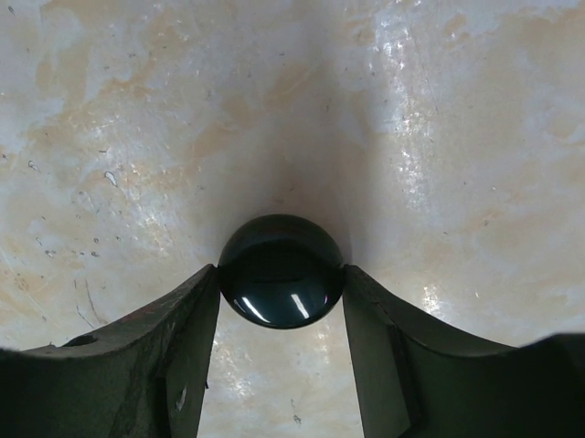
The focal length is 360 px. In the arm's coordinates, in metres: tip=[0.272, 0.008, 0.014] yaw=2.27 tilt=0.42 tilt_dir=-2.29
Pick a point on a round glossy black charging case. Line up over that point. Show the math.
Round glossy black charging case: at (281, 271)
Where the gripper would land: (283, 270)
Error right in the image ~ 0.000 m
Error up in the image ~ 0.008 m
Image right, in the arm's axes = (cos(yaw), sin(yaw)) = (cos(2.27), sin(2.27)) = (-0.644, 0.765)
Image up, in the arm's axes = (-sin(yaw), cos(yaw)) = (-0.765, -0.644)
Move = error right * image right + error up * image up = 0.000 * (-0.644, 0.765) + 0.008 * (-0.765, -0.644) = (-0.006, -0.005) m
Goal = tip + move = (0.272, 0.008) + (-0.006, -0.005) = (0.266, 0.003) m
Length of the move = sqrt((-0.006)**2 + (-0.005)**2) = 0.008 m
Lined up before moving (within 0.02 m)? 0.008 < 0.02, so yes
